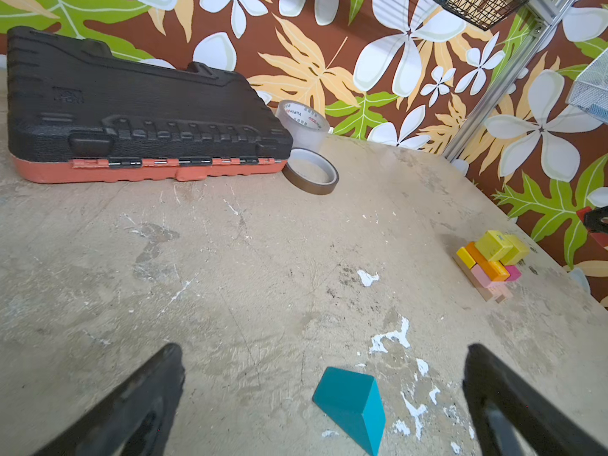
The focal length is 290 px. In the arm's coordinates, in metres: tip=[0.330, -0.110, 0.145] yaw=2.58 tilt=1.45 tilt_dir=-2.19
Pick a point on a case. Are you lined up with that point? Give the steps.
Case: at (108, 118)
Where the gripper would land if lowered vertically: below the picture
Gap right in the picture ~ -0.174 m
Gap up in the picture ~ 0.200 m
Picture right, in the arm's axes = (cos(yaw), sin(yaw)) = (cos(2.58), sin(2.58)) = (-0.846, 0.533)
Picture up, in the arm's axes = (-sin(yaw), cos(yaw)) = (-0.533, -0.846)
Move = gap right * picture right + gap up * picture up = -0.174 * (-0.846, 0.533) + 0.200 * (-0.533, -0.846) = (0.041, -0.262) m
New position = tip + move = (0.330, -0.110) + (0.041, -0.262) = (0.371, -0.372) m
Distance to move = sqrt(0.041**2 + (-0.262)**2) = 0.265 m
Lined up (within 0.02 m)? 0.265 >= 0.02, so no
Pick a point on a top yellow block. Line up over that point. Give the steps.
Top yellow block: at (493, 246)
Where the gripper would land if lowered vertically: below the picture
Gap right in the picture ~ 0.288 m
Gap up in the picture ~ 0.238 m
Picture right, in the arm's axes = (cos(yaw), sin(yaw)) = (cos(2.58), sin(2.58)) = (-0.846, 0.533)
Picture up, in the arm's axes = (-sin(yaw), cos(yaw)) = (-0.533, -0.846)
Move = gap right * picture right + gap up * picture up = 0.288 * (-0.846, 0.533) + 0.238 * (-0.533, -0.846) = (-0.371, -0.048) m
New position = tip + move = (0.330, -0.110) + (-0.371, -0.048) = (-0.041, -0.158) m
Distance to move = sqrt((-0.371)**2 + (-0.048)**2) = 0.374 m
Lined up already (within 0.02 m)? 0.374 >= 0.02, so no
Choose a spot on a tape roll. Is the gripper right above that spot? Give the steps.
Tape roll: at (318, 187)
Where the gripper would land if lowered vertically: below the picture
Gap right in the picture ~ 0.046 m
Gap up in the picture ~ 0.297 m
Picture right, in the arm's axes = (cos(yaw), sin(yaw)) = (cos(2.58), sin(2.58)) = (-0.846, 0.533)
Picture up, in the arm's axes = (-sin(yaw), cos(yaw)) = (-0.533, -0.846)
Move = gap right * picture right + gap up * picture up = 0.046 * (-0.846, 0.533) + 0.297 * (-0.533, -0.846) = (-0.197, -0.227) m
New position = tip + move = (0.330, -0.110) + (-0.197, -0.227) = (0.133, -0.337) m
Distance to move = sqrt((-0.197)**2 + (-0.227)**2) = 0.301 m
Lined up (within 0.02 m)? 0.301 >= 0.02, so no
